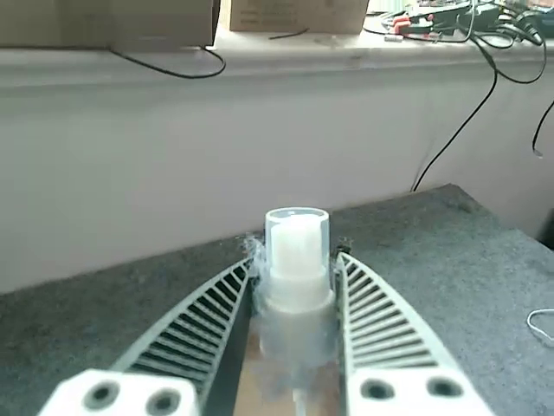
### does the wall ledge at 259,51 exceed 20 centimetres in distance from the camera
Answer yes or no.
yes

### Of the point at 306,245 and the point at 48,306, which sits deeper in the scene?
the point at 48,306

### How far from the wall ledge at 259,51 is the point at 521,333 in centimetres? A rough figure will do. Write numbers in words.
forty-four centimetres

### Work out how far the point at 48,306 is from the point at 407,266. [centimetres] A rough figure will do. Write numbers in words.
forty-four centimetres

